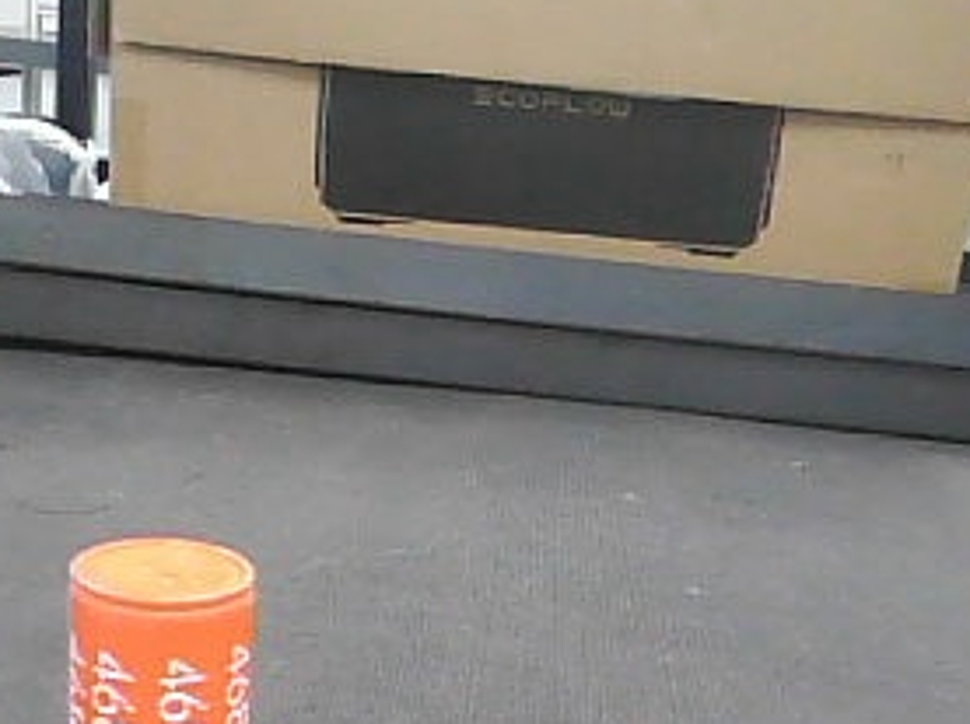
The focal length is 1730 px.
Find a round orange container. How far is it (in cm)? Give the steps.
Position in the image: (159, 606)
Edges: (71, 713), (250, 716)
Size in the image = √((250 − 71)² + (716 − 713)²) = 179 px
Real size ≈ 4.4 cm
Distance from the camera = focal length × real size ÷ size in the image = 1730 × 4.4 ÷ 179 = 42.5 cm
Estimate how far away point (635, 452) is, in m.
0.86
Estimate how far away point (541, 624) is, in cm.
64.0
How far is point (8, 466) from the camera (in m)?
0.77
